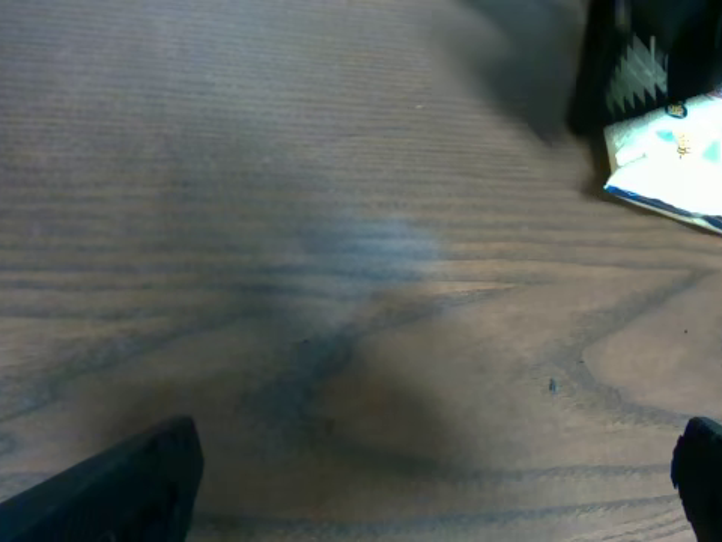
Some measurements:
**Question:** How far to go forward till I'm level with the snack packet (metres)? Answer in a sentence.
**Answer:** The approach-axis offset between the TCP and the snack packet is 0.186 meters.

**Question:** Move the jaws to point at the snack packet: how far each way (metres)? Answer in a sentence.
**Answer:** The end effector points straight at the snack packet after shifting 0.146 meters right and 0.014 meters up.

